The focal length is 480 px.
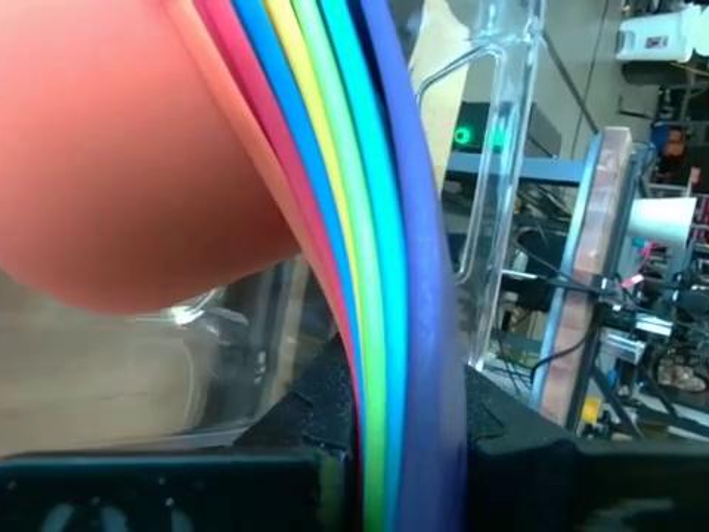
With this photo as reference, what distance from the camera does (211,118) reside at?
67mm

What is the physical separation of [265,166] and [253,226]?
0.58 inches

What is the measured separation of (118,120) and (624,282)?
1249mm

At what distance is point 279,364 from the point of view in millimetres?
230

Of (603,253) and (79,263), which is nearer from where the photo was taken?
(79,263)

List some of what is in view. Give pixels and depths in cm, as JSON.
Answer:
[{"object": "stacked flat handles", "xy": [378, 368], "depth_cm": 6.5}]

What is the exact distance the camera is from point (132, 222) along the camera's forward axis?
7.3cm

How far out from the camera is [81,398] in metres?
0.165

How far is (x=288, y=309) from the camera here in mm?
230

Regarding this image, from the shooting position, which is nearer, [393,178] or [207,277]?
[393,178]

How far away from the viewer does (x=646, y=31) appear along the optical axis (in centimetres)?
362.3

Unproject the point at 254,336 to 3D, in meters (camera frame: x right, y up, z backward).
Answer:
(-0.048, -0.033, -0.226)

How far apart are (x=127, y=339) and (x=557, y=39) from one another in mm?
3418

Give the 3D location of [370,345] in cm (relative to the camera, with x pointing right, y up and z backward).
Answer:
(0.2, -1.1, -6.6)

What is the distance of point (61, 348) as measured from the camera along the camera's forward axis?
0.509ft

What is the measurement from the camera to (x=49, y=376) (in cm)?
15.4

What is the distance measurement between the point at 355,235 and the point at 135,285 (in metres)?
0.046

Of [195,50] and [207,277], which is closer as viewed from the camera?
[195,50]
